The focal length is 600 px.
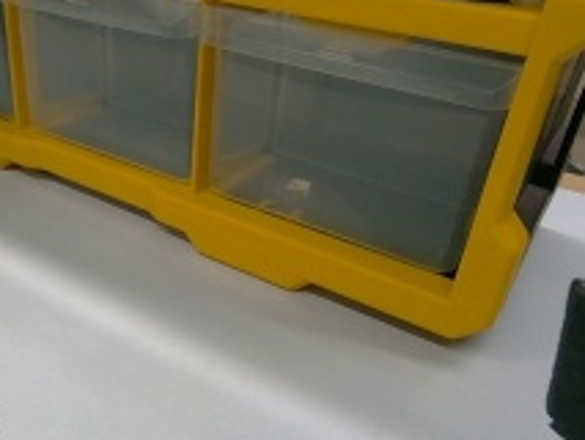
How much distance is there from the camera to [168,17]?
0.782 ft

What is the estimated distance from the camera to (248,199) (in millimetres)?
262

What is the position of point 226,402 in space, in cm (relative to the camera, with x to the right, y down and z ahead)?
(-2.1, 5.9, 18.9)

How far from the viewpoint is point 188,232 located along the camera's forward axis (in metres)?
0.267

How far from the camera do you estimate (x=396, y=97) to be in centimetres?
21.4

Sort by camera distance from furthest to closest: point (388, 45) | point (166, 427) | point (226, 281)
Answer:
1. point (226, 281)
2. point (388, 45)
3. point (166, 427)

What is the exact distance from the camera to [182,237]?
11.04 inches

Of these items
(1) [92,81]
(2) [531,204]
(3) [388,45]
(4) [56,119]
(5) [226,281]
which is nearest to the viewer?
(3) [388,45]

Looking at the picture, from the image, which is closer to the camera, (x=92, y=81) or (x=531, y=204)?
(x=531, y=204)

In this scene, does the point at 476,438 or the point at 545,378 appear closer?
the point at 476,438

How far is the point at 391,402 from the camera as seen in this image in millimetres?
200

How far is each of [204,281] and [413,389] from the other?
9.5 centimetres

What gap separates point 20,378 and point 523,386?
17.3cm

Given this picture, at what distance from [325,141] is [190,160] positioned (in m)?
0.064

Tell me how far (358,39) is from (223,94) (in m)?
0.066

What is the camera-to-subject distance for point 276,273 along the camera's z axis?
0.819 feet

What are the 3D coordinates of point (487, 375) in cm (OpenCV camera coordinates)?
(6.9, 5.6, 22.0)

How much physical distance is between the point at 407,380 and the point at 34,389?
126 millimetres

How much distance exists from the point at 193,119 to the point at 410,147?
9.4 centimetres

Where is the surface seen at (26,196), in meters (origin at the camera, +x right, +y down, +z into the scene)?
(-0.138, -0.013, 0.297)

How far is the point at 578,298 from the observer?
8.8cm

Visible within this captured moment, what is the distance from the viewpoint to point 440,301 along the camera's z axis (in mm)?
218

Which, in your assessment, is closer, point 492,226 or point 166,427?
point 166,427
